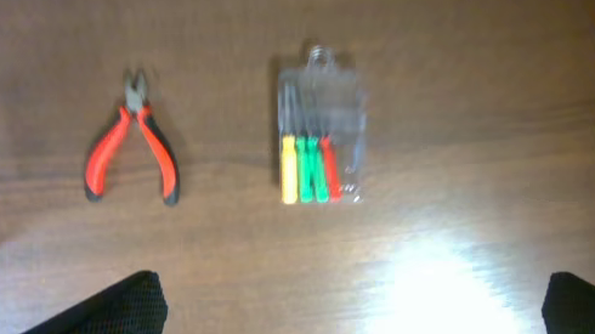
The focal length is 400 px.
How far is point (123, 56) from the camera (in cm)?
32.0
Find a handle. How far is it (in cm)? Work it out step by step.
Position in the image: (108, 142)
Opposite edges: (87, 195), (121, 107)
Size in the image = √((121 - 87)² + (195 - 107)²) = 94 px
Physical size ≈ 7.7 cm
Depth = focal length · physical size / size in the image = 400 · 7.7 / 94 = 32.8 cm
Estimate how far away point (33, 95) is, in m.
0.315
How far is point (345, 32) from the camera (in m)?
0.340
